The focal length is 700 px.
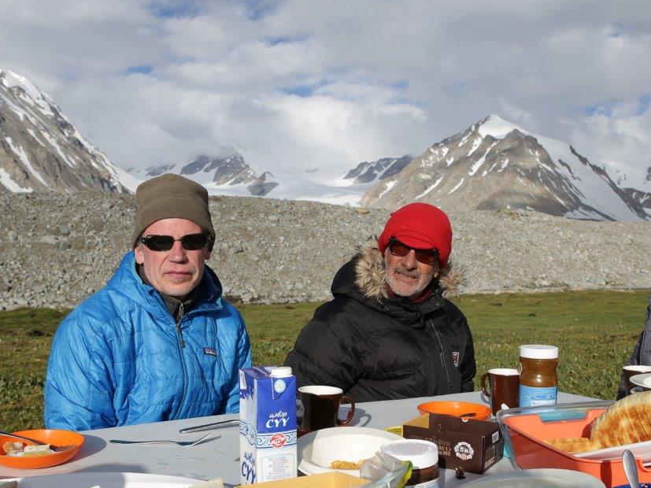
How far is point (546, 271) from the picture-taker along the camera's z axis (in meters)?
44.9

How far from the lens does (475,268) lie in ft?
142

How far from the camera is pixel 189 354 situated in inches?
187

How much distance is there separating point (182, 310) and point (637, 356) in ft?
12.2

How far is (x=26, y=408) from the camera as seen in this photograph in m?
11.2

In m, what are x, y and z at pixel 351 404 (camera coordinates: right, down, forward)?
(0.15, 0.90, 3.90)

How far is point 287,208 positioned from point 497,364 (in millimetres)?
34829

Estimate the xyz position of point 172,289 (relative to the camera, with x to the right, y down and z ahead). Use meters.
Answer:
(-1.01, 0.30, 4.69)

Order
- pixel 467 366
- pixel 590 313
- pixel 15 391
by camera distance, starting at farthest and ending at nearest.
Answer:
pixel 590 313 > pixel 15 391 > pixel 467 366

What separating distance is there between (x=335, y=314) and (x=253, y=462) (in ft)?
9.22

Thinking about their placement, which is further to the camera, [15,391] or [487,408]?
[15,391]

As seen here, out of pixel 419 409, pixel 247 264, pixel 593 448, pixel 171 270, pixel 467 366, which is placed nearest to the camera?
pixel 593 448

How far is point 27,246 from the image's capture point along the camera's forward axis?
3656 centimetres

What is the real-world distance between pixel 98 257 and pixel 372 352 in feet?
109

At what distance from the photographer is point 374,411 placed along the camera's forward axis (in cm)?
433

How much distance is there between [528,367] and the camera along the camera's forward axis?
3778 mm

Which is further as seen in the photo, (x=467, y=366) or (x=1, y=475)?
(x=467, y=366)

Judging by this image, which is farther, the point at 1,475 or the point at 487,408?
the point at 487,408

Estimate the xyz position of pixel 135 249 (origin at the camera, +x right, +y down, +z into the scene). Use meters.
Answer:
(-1.33, 0.04, 4.95)

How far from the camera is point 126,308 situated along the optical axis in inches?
181

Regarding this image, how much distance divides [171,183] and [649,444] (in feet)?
11.5

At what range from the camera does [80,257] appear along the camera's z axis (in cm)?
3608

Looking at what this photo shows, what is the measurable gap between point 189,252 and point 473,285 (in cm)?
3738
